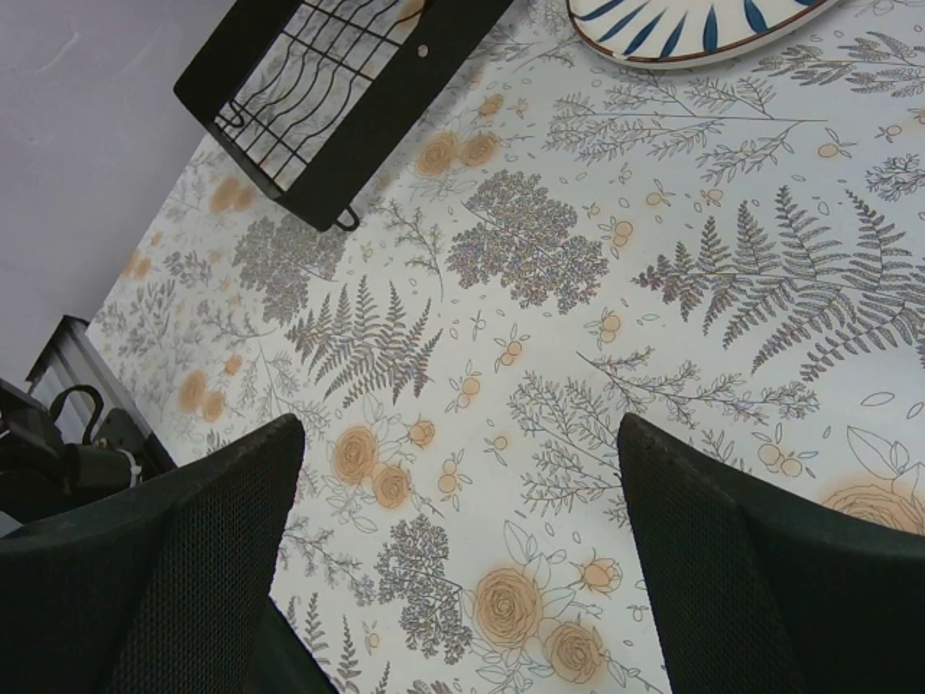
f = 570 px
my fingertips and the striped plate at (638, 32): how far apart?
About 33.4 cm
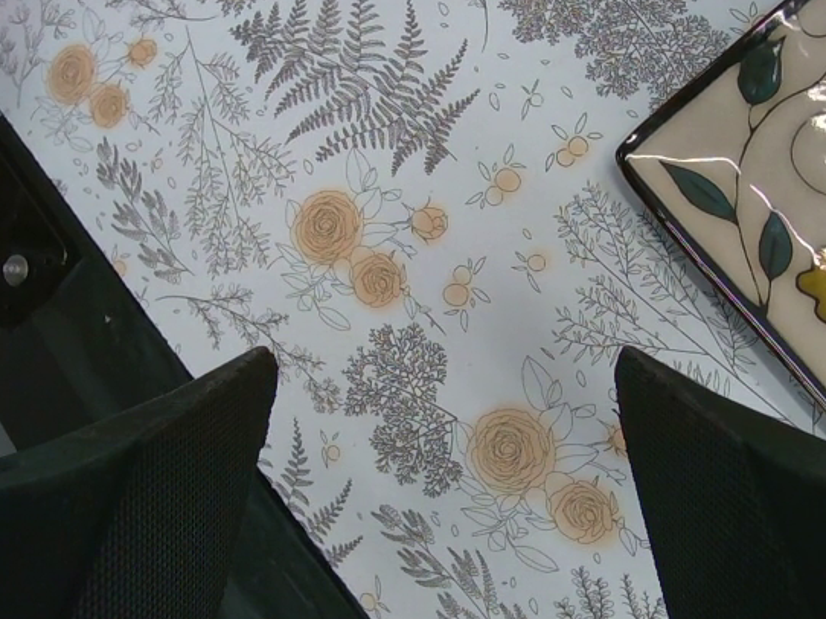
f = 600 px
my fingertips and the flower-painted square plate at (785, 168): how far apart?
About 18.4 cm
